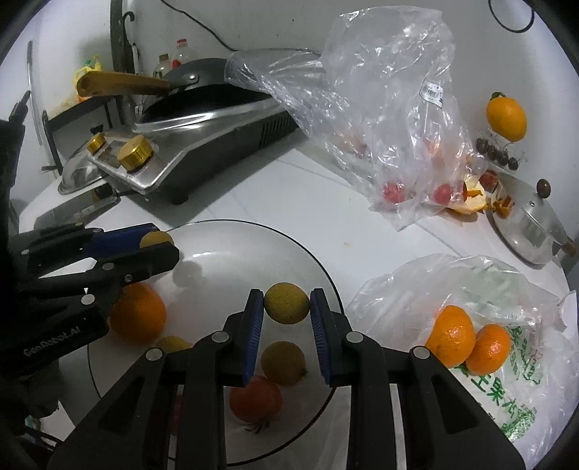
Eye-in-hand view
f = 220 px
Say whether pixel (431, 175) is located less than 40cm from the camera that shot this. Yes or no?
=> yes
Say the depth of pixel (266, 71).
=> 30.3cm
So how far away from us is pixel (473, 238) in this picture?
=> 20.9cm
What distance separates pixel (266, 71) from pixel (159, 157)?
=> 25.1cm
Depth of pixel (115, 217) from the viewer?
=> 23.8cm
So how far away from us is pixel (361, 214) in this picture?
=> 23.8cm
